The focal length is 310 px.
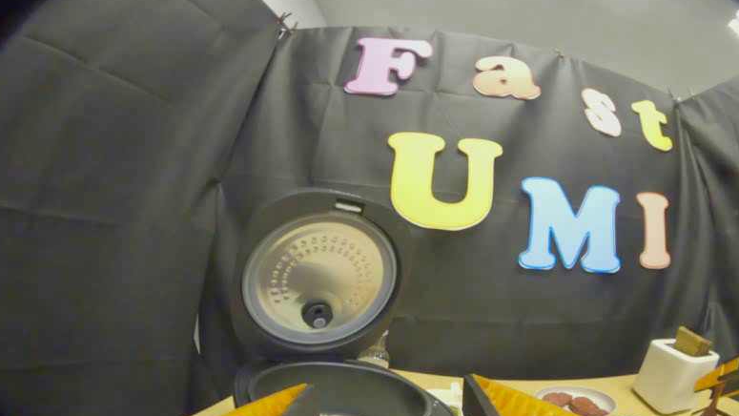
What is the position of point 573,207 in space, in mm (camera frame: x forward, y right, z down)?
(842, 668, -18)

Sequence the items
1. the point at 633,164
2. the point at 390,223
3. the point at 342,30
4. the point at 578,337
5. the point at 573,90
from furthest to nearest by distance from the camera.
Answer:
1. the point at 342,30
2. the point at 573,90
3. the point at 633,164
4. the point at 578,337
5. the point at 390,223

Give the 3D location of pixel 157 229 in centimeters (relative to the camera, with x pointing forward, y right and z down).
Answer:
(66.2, -56.1, 4.7)

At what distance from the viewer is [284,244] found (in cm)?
36.7

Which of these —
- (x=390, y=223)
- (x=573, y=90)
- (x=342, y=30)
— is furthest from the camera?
(x=342, y=30)

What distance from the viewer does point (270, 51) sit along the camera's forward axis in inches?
43.95

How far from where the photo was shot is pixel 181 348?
64.4cm

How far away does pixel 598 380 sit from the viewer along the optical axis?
1.899 feet

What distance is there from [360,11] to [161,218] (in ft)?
8.665

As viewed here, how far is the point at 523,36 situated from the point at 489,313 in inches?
101.73

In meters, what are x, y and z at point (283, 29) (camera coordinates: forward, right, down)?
(1.199, -0.428, -0.997)

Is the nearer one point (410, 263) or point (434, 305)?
point (410, 263)

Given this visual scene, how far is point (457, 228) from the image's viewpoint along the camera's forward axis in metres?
0.863

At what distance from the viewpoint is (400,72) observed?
105.4 cm

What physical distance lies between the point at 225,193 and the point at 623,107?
1644 mm

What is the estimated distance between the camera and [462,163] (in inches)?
36.37

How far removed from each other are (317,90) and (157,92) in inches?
22.81

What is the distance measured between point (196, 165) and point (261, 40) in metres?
0.736

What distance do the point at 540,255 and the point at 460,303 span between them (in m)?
0.308

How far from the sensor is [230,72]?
936 millimetres

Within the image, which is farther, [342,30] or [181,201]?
[342,30]

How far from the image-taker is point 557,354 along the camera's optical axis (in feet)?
2.419
